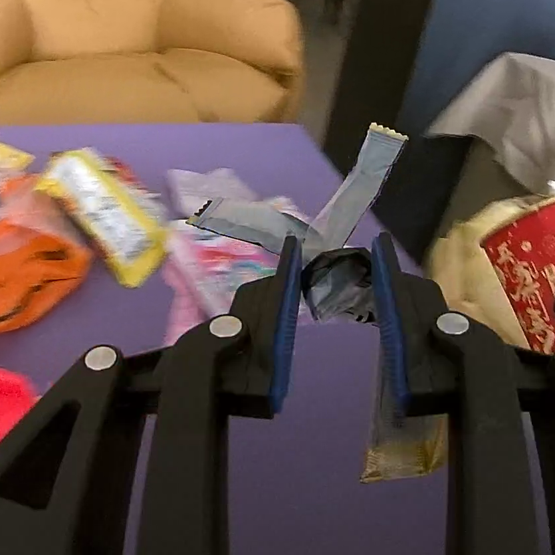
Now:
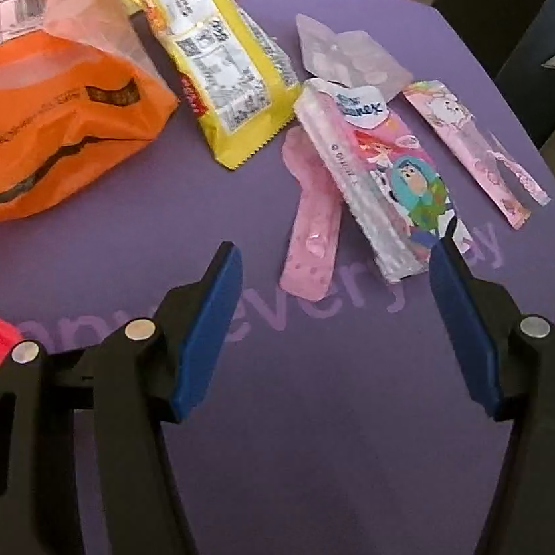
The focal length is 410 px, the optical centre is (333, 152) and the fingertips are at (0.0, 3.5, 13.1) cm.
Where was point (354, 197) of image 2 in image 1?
[200, 293]
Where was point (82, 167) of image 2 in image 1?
[45, 297]
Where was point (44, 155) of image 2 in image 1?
[23, 293]
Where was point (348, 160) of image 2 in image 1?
[196, 272]
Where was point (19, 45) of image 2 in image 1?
out of view
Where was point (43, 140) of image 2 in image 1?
[21, 284]
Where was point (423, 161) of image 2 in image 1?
[258, 261]
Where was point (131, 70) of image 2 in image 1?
[60, 241]
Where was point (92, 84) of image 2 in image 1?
[41, 249]
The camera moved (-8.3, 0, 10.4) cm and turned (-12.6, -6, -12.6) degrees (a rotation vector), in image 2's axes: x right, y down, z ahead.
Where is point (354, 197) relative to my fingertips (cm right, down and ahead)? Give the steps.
In image 1: (200, 293)
Lens distortion: too large to triangulate
Depth by eye ≈ 17.5 cm
Right of the camera = (x − centre x) × depth ÷ focal length = (354 − 333) × 17.5 ÷ 410 = 0.9 cm
Down from the camera = (y − centre y) × depth ÷ focal length = (197 − 152) × 17.5 ÷ 410 = 1.9 cm
From the fingertips = (right, down, depth) − fingertips = (0.9, 1.9, 17.5) − (0.0, 3.5, 13.1) = (0.9, -1.6, 4.4) cm
Would closing now pinch that exact spot? no
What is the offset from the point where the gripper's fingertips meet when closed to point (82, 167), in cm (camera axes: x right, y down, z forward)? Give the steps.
In image 1: (45, 297)
Lens distortion: too large to triangulate
Depth by eye ≈ 13.4 cm
Right of the camera ≈ -9.5 cm
Down from the camera ≈ 0.6 cm
From the fingertips = (right, down, depth) − fingertips = (-9.5, 0.6, 13.4) − (0.0, 3.5, 13.1) = (-9.5, -2.9, 0.3) cm
Would closing now pinch that exact spot? no
